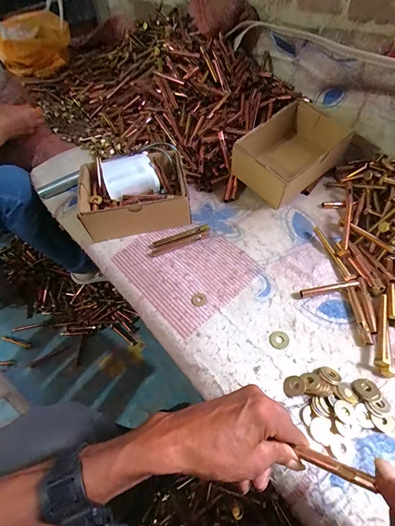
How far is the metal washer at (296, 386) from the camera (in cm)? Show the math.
Opposite edges: (282, 387), (306, 387)
Actual span ≈ 2.8 cm
Apparent span = 306 - 282 = 24 px
Focal length ≈ 290 px
Distance from the camera = focal length · actual span / apparent span = 290 · 2.8 / 24 = 33.8 cm
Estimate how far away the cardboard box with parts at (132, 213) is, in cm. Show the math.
Opposite edges: (77, 205), (186, 186)
Actual span ≈ 20.2 cm
Apparent span = √((186 - 77)² + (205 - 186)²) = 111 px
Distance from the camera = focal length · actual span / apparent span = 290 · 20.2 / 111 = 52.8 cm
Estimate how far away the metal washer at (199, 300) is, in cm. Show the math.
Opposite edges: (190, 300), (207, 300)
Actual span ≈ 2.5 cm
Apparent span = 207 - 190 = 17 px
Distance from the camera = focal length · actual span / apparent span = 290 · 2.5 / 17 = 42.6 cm
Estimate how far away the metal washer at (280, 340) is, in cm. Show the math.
Opposite edges: (268, 340), (289, 340)
Actual span ≈ 2.8 cm
Apparent span = 289 - 268 = 21 px
Distance from the camera = focal length · actual span / apparent span = 290 · 2.8 / 21 = 38.7 cm
